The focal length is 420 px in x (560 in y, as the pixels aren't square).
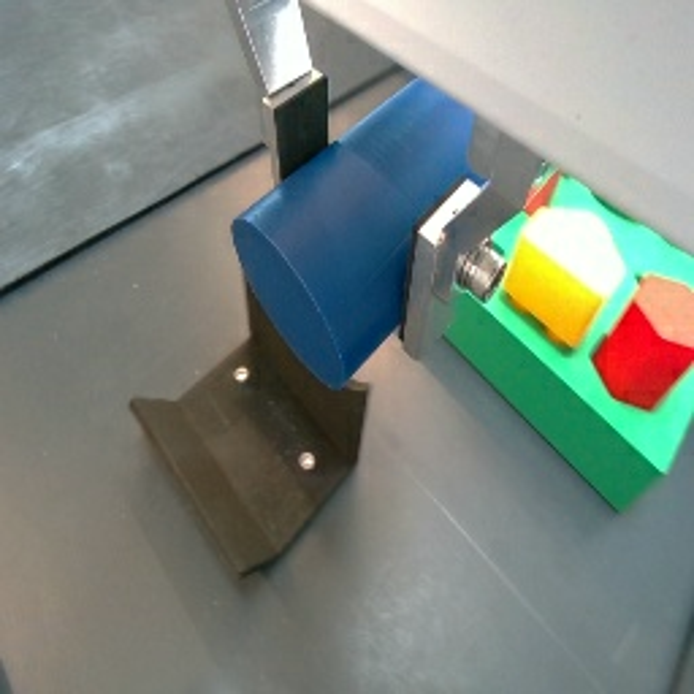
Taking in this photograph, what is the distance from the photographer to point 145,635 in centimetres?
25.0

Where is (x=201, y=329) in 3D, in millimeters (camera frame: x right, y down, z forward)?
(-117, -11, 361)

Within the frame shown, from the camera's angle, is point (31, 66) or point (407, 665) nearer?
point (407, 665)

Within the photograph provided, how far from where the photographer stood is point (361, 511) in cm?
29.5

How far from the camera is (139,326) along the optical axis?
357mm

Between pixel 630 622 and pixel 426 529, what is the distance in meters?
0.135

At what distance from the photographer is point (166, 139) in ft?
1.405

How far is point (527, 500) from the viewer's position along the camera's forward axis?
1.008 feet

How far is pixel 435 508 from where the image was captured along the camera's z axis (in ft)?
0.983

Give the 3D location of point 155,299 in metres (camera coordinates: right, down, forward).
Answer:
(-0.162, -0.031, 0.372)

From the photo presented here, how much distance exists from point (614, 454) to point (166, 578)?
1.001ft

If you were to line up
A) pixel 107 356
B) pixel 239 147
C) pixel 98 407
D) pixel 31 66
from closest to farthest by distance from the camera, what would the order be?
pixel 98 407, pixel 107 356, pixel 31 66, pixel 239 147

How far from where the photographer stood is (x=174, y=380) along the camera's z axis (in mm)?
335

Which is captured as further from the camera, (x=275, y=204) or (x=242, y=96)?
(x=242, y=96)

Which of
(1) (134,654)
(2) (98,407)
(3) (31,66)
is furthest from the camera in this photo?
(3) (31,66)

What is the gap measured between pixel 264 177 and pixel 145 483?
0.277 m

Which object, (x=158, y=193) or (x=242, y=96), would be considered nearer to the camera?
(x=158, y=193)

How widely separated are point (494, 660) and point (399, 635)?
5.8 cm

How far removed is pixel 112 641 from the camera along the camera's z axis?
247 millimetres

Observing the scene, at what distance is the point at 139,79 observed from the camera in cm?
41.6

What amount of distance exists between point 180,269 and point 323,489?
0.693 feet

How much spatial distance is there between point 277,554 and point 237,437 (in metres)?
0.071

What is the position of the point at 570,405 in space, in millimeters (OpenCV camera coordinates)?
(166, 31, 302)
